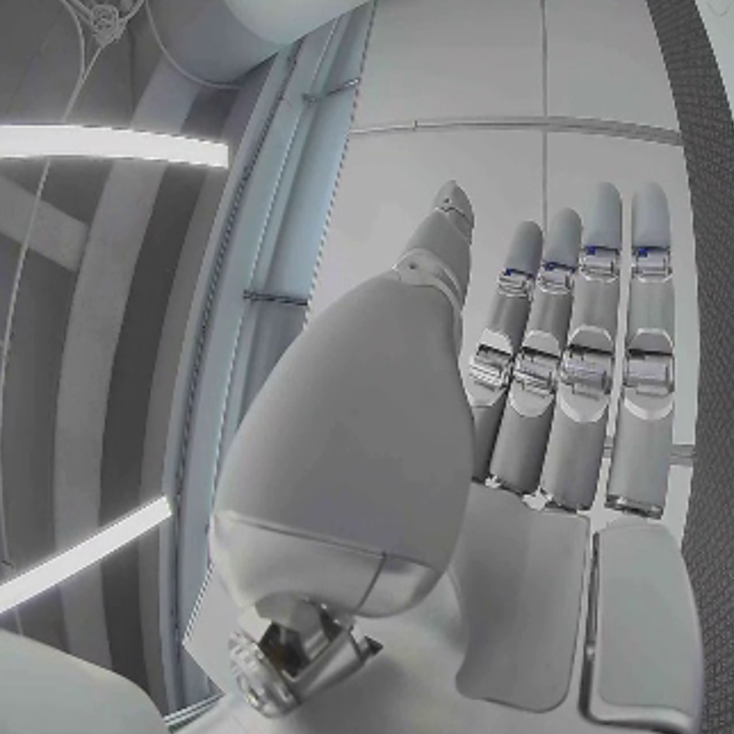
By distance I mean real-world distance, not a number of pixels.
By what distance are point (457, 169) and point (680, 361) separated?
946 millimetres

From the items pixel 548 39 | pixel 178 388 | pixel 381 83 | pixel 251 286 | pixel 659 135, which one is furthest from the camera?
pixel 251 286

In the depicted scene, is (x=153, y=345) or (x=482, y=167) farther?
(x=153, y=345)

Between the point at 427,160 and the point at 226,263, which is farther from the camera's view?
the point at 226,263

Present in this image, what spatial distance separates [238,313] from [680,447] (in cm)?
231.0

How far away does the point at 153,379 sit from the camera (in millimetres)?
1744

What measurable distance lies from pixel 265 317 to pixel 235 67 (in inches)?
54.76

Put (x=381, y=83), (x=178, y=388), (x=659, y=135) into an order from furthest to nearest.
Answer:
(x=178, y=388) → (x=381, y=83) → (x=659, y=135)

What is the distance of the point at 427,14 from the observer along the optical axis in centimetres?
109.7

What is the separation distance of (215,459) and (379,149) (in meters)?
1.791

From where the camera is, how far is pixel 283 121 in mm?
1945

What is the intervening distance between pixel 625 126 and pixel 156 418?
2.573m

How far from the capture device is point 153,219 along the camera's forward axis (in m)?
1.619

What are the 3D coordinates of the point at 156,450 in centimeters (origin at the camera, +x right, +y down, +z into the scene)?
(-127.0, 43.1, 167.5)

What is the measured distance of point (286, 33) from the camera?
4.543 ft

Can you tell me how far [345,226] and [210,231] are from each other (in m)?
0.936

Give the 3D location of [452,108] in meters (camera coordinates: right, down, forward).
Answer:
(0.318, -0.829, 1.025)

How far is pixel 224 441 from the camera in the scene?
1968 mm

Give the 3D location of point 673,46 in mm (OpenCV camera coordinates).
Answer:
(375, -314, 167)

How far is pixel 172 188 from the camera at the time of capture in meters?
1.657

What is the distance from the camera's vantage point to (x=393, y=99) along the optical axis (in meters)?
1.167

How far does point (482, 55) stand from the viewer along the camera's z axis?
0.958 m
